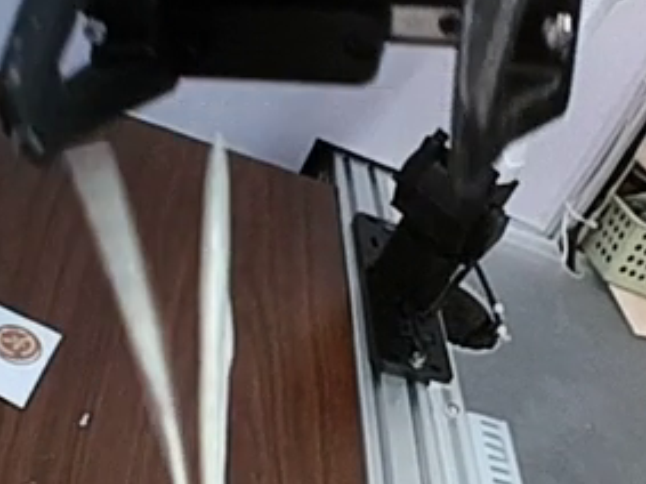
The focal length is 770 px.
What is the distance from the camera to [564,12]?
0.504 feet

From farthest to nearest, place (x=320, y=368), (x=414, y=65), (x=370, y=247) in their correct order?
(x=414, y=65) → (x=370, y=247) → (x=320, y=368)

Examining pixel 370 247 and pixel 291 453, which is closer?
pixel 291 453

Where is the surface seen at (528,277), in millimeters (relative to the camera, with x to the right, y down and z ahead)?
(216, 38, 789)

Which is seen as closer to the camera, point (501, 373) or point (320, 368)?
point (320, 368)

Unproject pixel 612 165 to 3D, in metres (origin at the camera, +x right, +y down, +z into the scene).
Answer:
(0.325, -0.081, 0.818)

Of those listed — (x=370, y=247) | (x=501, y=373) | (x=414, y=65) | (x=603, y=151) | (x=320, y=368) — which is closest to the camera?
(x=320, y=368)

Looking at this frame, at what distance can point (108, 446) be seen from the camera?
1.360ft

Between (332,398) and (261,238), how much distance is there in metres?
0.169

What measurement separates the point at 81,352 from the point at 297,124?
0.404 meters

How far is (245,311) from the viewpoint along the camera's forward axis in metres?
0.558

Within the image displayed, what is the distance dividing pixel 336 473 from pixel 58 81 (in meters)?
0.393

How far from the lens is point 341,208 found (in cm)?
73.6

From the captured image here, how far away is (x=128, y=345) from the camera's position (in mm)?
482

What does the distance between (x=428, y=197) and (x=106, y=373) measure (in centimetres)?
26.6

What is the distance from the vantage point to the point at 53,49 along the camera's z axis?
4.88 inches

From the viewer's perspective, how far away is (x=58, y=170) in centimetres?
59.1

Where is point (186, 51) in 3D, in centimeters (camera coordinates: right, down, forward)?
(-3.4, -4.8, 18.6)

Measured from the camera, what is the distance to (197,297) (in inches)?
21.52

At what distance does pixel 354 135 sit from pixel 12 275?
433 millimetres

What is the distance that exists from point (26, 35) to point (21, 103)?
13 mm

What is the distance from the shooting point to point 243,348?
52.8 centimetres

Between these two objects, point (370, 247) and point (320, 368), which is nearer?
point (320, 368)
